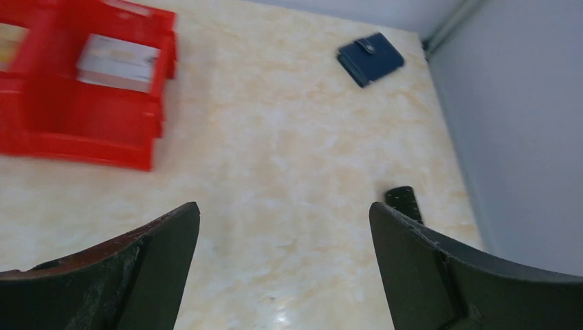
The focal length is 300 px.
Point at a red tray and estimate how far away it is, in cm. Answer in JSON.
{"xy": [75, 120], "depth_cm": 33.5}
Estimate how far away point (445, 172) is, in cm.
46.3
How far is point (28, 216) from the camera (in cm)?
29.2
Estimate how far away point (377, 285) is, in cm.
36.2
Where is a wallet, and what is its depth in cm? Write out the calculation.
Pixel: (369, 58)
Endpoints: (359, 38), (380, 77)
Apparent size = sqrt((380 - 359)**2 + (77 - 38)**2) = 44 px
True size ~ 7.7 cm
Depth = focal length * true size / apparent size = 300 * 7.7 / 44 = 52.5 cm
